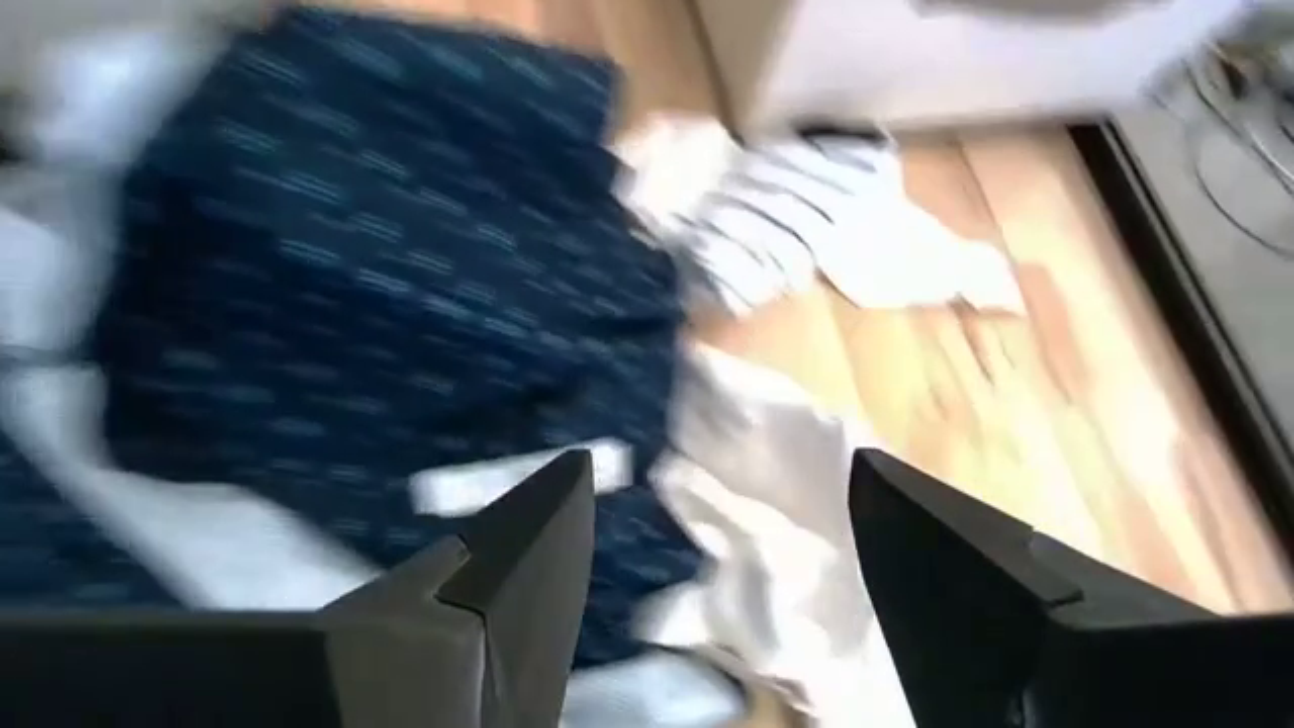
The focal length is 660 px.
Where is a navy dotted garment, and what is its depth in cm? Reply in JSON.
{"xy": [393, 314], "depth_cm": 16.2}
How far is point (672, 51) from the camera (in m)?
0.393
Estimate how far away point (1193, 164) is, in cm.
46.4
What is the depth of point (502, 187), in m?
0.180
